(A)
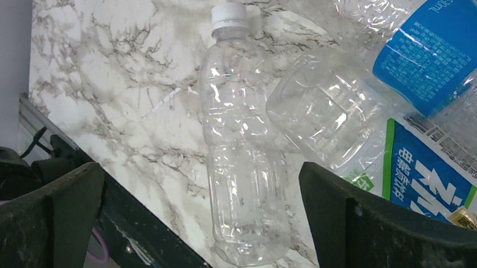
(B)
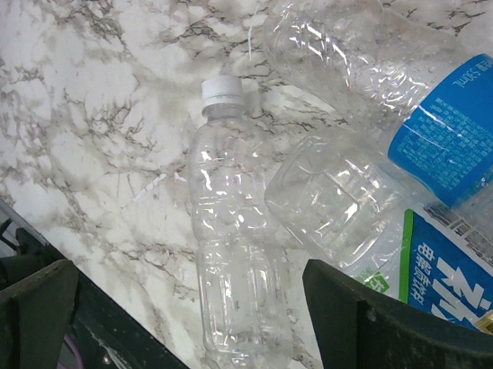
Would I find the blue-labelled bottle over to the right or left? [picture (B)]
Right
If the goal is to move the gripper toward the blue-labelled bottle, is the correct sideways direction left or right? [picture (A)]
Right
